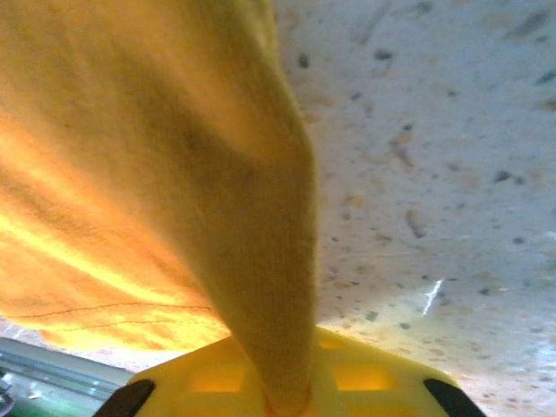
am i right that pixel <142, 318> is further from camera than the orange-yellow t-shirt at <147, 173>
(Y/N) Y
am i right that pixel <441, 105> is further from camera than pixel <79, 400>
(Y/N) N
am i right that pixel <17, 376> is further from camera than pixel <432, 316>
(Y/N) Y
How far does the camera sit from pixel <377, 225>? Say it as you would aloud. six centimetres
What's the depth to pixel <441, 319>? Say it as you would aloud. seven centimetres
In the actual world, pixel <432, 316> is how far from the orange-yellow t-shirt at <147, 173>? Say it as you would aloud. six centimetres
